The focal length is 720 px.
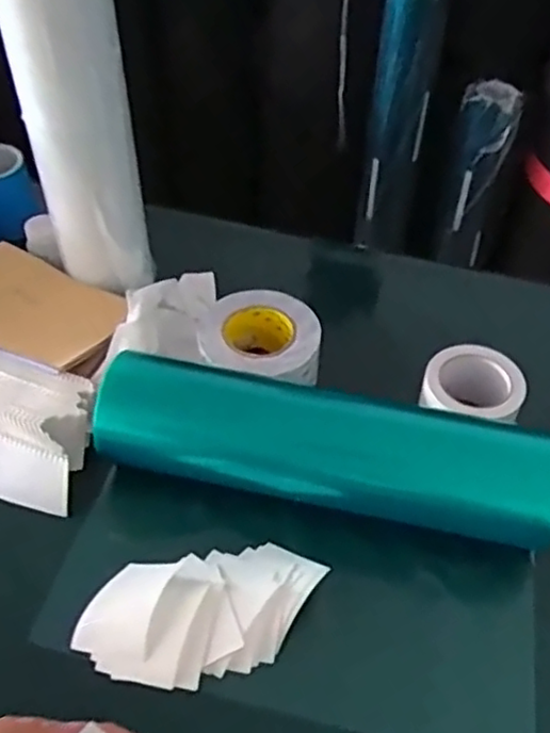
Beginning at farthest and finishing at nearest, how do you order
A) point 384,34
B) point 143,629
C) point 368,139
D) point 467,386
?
point 368,139
point 384,34
point 467,386
point 143,629

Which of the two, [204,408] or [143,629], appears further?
[204,408]

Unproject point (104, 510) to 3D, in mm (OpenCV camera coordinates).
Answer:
(-172, 147, 735)

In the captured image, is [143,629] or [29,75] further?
[29,75]

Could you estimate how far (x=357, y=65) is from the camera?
54.40 inches

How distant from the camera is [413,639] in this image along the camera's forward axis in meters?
0.682

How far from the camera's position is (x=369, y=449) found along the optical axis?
685 millimetres

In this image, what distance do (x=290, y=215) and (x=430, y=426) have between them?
3.378ft

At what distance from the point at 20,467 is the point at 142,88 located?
2.834ft

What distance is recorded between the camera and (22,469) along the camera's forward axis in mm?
732

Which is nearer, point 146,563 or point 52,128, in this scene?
point 146,563

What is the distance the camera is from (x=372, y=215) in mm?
1612

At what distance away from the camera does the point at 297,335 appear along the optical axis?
82.1cm

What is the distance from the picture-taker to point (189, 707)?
0.609 meters

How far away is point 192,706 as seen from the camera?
2.003ft

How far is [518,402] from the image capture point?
749 millimetres

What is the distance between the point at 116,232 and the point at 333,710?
59.3cm

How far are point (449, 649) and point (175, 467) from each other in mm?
320

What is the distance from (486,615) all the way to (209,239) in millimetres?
628

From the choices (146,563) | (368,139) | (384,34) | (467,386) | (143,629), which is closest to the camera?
(143,629)

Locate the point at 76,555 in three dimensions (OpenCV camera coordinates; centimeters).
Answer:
(-19.5, 18.6, 71.1)

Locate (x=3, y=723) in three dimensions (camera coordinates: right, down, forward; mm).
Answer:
(-167, 221, 447)

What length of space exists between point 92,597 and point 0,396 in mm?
248
